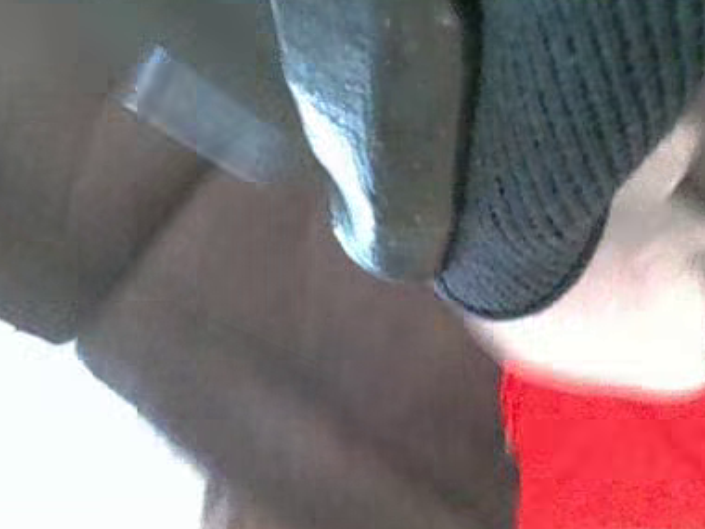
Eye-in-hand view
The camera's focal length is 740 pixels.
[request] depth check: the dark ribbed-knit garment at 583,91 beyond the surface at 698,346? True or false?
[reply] False
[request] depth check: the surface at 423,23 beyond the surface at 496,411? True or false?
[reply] False
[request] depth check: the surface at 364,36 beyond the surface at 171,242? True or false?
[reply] False
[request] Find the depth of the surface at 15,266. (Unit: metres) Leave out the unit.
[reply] 0.959
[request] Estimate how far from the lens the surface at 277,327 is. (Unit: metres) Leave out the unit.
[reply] 0.965
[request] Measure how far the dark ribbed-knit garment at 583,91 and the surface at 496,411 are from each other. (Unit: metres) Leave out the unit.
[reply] 0.988
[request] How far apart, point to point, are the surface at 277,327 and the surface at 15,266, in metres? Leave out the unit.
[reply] 0.325
